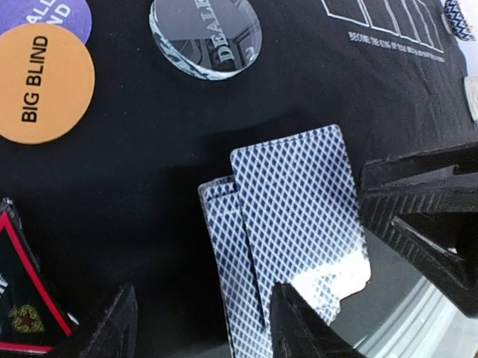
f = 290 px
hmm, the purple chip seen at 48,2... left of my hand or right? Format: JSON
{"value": "left"}

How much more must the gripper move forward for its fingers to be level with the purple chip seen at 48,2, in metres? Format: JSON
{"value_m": 0.059}

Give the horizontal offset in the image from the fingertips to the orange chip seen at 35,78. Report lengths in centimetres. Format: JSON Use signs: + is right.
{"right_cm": -6.4}

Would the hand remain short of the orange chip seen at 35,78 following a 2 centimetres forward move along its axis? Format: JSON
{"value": true}

